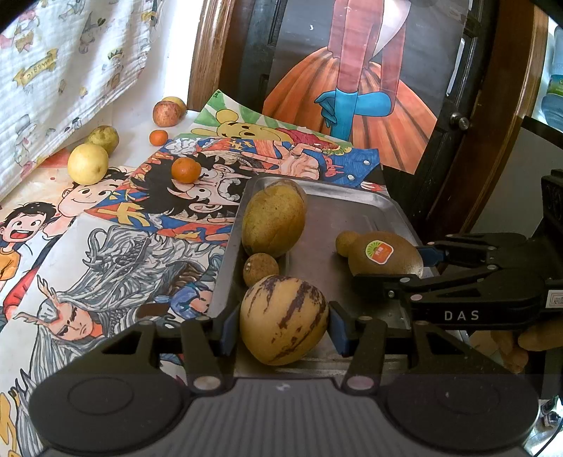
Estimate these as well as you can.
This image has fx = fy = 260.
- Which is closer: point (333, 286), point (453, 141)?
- Point (333, 286)
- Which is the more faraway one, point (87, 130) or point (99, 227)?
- Point (87, 130)
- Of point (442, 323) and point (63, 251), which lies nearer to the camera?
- Point (442, 323)
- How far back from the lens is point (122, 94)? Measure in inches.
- Around 14.6 inches
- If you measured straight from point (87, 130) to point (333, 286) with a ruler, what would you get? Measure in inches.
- Around 17.2 inches
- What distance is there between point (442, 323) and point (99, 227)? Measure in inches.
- Around 10.8 inches
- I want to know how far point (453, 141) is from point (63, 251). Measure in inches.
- Around 43.1 inches
